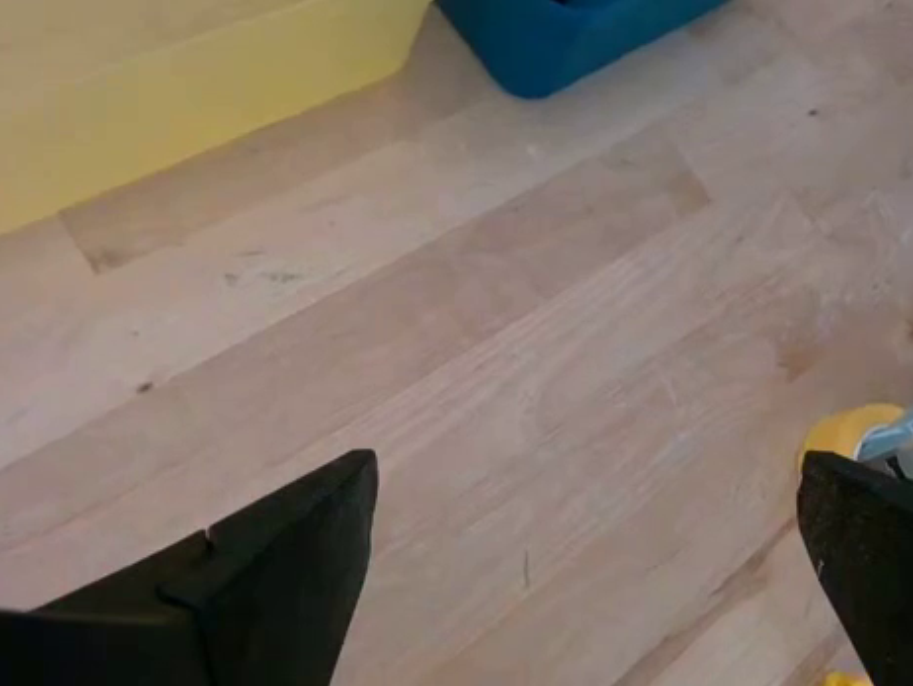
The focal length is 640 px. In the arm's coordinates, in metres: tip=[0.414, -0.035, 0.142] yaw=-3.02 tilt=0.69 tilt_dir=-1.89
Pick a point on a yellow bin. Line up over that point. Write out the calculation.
Yellow bin: pixel (58, 93)
Spot straight below the gripper: (423, 504)
Error right in the picture ≈ -0.120 m
Error up in the picture ≈ 0.110 m
Picture right, in the arm's axes = (cos(yaw), sin(yaw)) = (cos(-3.02), sin(-3.02)) = (-0.993, -0.121)
Picture up, in the arm's axes = (-sin(yaw), cos(yaw)) = (0.121, -0.993)
Move = error right × picture right + error up × picture up = -0.120 × (-0.993, -0.121) + 0.110 × (0.121, -0.993) = (0.132, -0.095) m
Goal = tip + move = (0.414, -0.035) + (0.132, -0.095) = (0.546, -0.130) m
Length of the move = √(0.132² + (-0.095)²) = 0.163 m
Lined up to begin with (within 0.02 m)? 0.163 ≥ 0.02, so no
